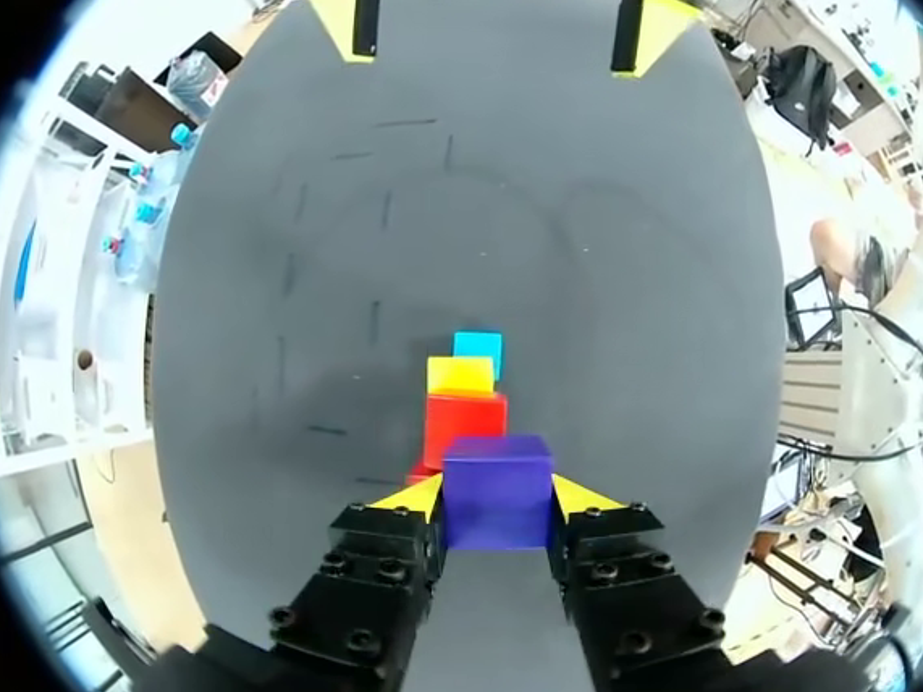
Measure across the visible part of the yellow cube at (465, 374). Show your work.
Real size: about 3.1 cm
Edge pixels: (427, 373), (493, 375)
Size in the image = sqrt((493 - 427)^2 + (375 - 373)^2) = 66 px
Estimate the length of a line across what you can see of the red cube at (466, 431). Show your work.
Real size: about 3.1 cm
Edge pixels: (425, 431), (505, 431)
Size in the image = 505 - 425 = 80 px
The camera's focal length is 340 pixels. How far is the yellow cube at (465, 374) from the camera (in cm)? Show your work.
Distance from the camera = focal length * real size / size in the image = 340 * 3.1 / 66 = 16.0 cm
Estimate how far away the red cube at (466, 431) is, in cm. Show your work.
Distance from the camera = focal length * real size / size in the image = 340 * 3.1 / 80 = 13.2 cm
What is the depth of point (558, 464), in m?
0.245
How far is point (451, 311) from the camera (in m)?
0.245
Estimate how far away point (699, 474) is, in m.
0.248
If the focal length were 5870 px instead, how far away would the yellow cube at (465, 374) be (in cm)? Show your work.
Distance from the camera = focal length * real size / size in the image = 5870 * 3.1 / 66 = 275.7 cm
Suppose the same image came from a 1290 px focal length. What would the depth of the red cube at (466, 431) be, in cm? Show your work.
Distance from the camera = focal length * real size / size in the image = 1290 * 3.1 / 80 = 50.0 cm
